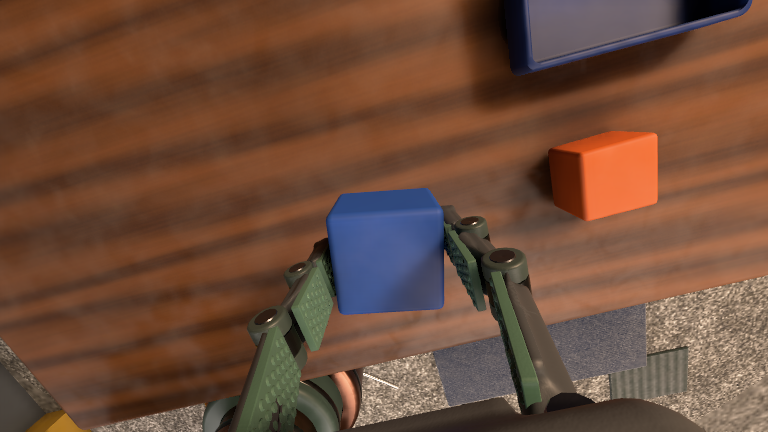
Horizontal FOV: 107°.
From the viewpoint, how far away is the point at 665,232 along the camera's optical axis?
29.7cm

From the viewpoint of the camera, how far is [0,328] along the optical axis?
1.121 ft

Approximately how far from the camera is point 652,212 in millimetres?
290

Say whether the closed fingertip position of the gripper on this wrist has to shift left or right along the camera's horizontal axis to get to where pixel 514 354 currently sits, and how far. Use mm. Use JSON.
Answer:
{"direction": "right", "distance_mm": 29}

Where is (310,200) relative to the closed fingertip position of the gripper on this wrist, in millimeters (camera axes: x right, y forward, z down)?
(-76, 120, -37)

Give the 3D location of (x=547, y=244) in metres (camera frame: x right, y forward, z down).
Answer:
(0.172, 0.302, 0.030)

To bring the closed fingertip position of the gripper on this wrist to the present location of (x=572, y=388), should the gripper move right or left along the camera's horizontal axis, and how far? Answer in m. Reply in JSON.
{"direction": "right", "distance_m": 0.040}

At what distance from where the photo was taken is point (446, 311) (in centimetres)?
32.9

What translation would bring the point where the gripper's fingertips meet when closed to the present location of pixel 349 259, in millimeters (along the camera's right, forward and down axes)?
(-20, -20, 1)

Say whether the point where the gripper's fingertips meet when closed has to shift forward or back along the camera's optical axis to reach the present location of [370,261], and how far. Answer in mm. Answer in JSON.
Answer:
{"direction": "back", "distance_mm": 20}

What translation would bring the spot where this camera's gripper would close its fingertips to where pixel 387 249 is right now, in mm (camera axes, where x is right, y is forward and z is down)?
(0, -22, -5)

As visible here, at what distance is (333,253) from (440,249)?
55 millimetres

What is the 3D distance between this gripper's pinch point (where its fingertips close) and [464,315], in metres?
0.207

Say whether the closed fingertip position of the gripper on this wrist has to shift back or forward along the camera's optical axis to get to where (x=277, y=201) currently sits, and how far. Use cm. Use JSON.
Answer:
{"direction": "forward", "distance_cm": 12.1}

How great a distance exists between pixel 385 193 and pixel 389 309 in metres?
0.068

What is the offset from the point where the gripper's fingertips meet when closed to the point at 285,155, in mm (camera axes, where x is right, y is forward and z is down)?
(-97, 107, -80)

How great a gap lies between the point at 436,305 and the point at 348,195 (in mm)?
83

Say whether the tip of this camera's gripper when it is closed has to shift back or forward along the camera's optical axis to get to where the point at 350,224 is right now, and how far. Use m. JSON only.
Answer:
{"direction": "back", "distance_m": 0.026}

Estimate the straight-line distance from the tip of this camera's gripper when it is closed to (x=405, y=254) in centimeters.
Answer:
2.3

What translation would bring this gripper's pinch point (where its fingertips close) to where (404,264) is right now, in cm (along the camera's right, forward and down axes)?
(0.8, -1.9, 0.4)
